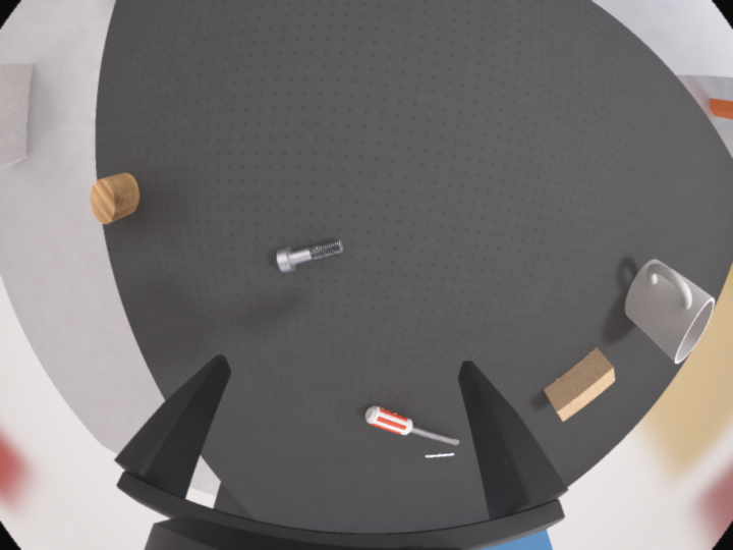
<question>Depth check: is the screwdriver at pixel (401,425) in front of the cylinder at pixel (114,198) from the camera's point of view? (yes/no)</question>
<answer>No.</answer>
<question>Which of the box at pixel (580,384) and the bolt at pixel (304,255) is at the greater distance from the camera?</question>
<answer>The box.</answer>
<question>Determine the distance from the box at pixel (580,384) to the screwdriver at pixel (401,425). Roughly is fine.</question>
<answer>20 cm.</answer>
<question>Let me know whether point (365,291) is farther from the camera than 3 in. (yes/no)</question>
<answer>Yes.</answer>
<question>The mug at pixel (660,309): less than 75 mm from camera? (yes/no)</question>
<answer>No.</answer>
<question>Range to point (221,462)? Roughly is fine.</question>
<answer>32 cm.</answer>
